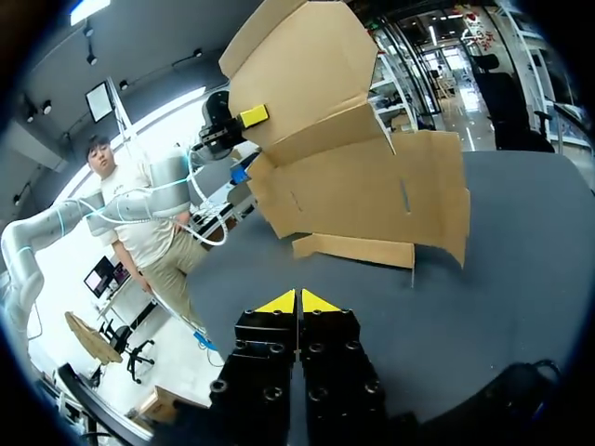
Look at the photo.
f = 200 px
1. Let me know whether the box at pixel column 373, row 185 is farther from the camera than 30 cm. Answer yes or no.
No
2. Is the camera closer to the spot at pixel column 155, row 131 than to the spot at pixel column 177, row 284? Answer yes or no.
No
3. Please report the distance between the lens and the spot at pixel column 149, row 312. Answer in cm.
The spot at pixel column 149, row 312 sits about 246.1 cm away.
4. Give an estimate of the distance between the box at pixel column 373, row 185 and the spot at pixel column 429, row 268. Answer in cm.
Close to 14.2 cm.
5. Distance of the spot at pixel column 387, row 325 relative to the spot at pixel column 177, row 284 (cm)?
That's roughly 115.5 cm.
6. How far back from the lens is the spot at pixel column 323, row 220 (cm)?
That's 30.9 cm.
